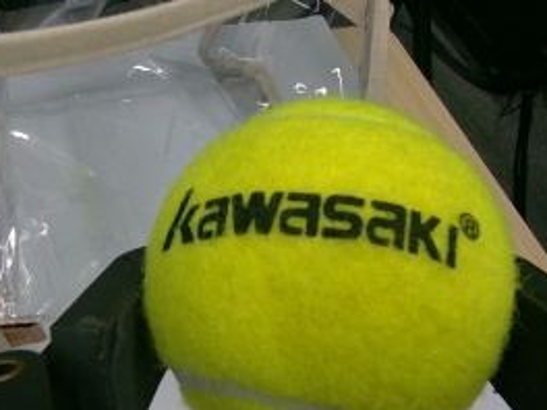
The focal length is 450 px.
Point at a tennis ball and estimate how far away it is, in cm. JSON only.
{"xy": [330, 297], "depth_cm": 5.9}
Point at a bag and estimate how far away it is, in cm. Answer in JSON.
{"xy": [32, 112], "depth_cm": 35.4}
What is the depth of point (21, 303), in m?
0.289
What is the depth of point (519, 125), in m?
1.471
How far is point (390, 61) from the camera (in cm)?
50.6
